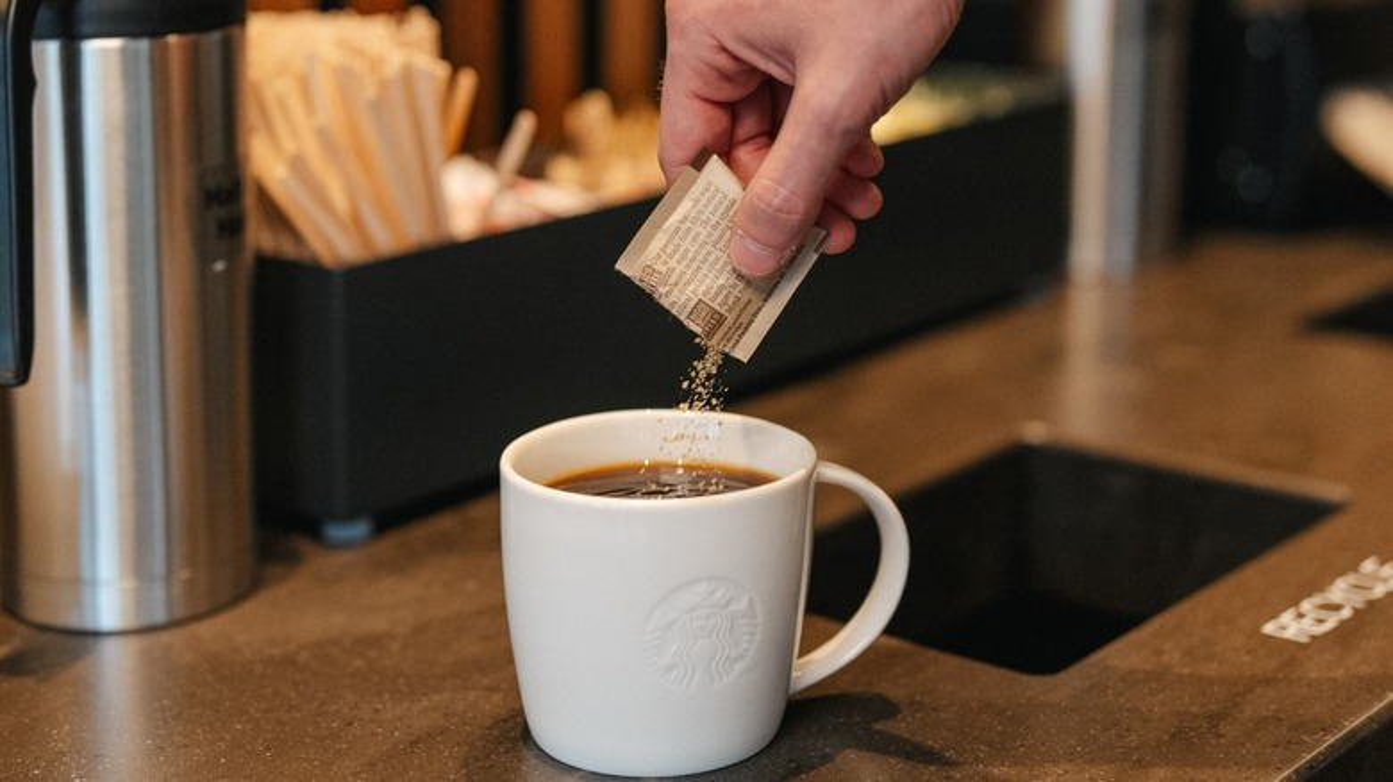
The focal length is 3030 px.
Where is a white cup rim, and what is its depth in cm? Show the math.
Location: (649, 415)
Endpoints: (502, 457), (817, 457)
Apparent span = 817 - 502 = 315 px
True span ≈ 9.2 cm
Depth = focal length · true span / apparent span = 3030 · 9.2 / 315 = 88.5 cm
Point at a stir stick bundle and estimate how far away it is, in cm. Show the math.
Location: (352, 133)
Endpoints: (349, 11), (354, 263)
Apparent span = √((354 - 349)² + (263 - 11)²) = 252 px
True span ≈ 8.9 cm
Depth = focal length · true span / apparent span = 3030 · 8.9 / 252 = 107.0 cm
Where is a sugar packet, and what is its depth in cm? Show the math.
Location: (706, 261)
Endpoints: (665, 195), (761, 340)
Apparent span = √((761 - 665)² + (340 - 195)²) = 174 px
True span ≈ 5.1 cm
Depth = focal length · true span / apparent span = 3030 · 5.1 / 174 = 88.8 cm
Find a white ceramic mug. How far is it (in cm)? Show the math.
Location: (672, 593)
Endpoints: (518, 675), (875, 486)
Apparent span = √((875 - 518)² + (675 - 486)²) = 404 px
True span ≈ 11.6 cm
Depth = focal length · true span / apparent span = 3030 · 11.6 / 404 = 87.0 cm
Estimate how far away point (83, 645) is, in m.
0.973
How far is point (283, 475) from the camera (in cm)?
105.9
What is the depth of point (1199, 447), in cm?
116.0
